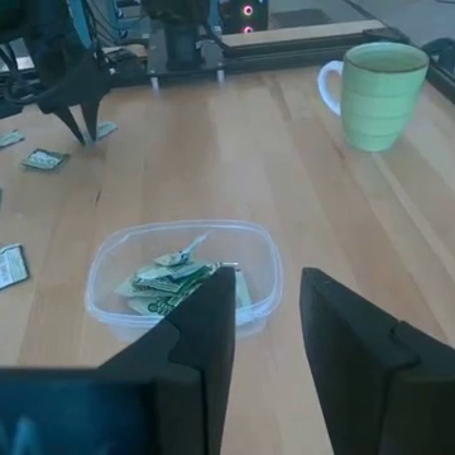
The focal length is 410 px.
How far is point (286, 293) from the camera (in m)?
0.347
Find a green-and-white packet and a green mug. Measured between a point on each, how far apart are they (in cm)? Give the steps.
Green-and-white packet: pixel (4, 266), depth ~ 38.6 cm
Green mug: pixel (383, 70), depth ~ 42.3 cm
Offset across the image ~ 42.3 cm
Depth offset = 42.3 - 38.6 = 3.7 cm
Distance = sqrt(offset across the image**2 + depth offset**2) = sqrt(42.3**2 + 3.7**2) = 42.5 cm
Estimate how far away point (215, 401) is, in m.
0.072
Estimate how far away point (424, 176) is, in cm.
45.3
